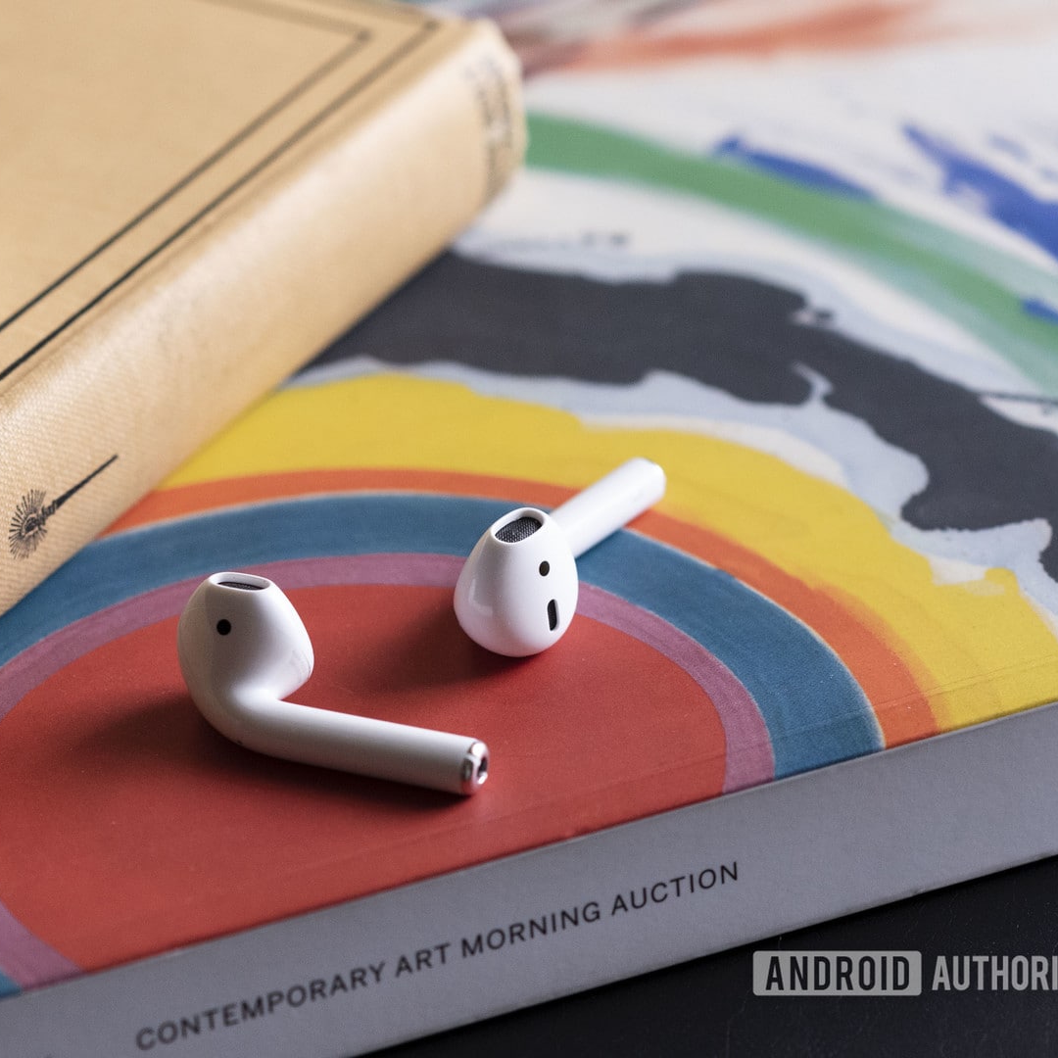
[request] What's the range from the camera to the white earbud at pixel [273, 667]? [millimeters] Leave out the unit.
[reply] 292
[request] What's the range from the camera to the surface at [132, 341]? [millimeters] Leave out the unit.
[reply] 324
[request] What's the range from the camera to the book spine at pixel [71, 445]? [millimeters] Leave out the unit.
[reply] 317
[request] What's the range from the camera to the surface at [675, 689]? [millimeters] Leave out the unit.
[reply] 299
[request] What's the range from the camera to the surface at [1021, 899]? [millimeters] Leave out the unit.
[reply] 298
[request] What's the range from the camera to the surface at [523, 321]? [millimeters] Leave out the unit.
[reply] 363
